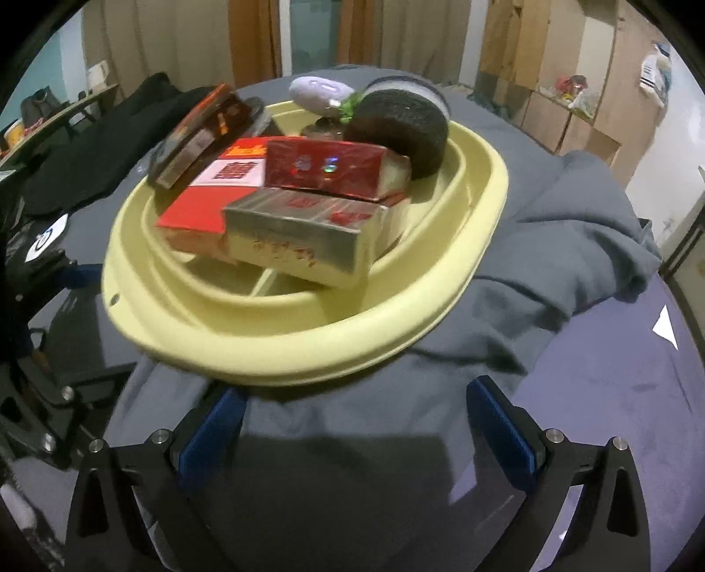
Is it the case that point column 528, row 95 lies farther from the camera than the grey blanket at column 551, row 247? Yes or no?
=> Yes
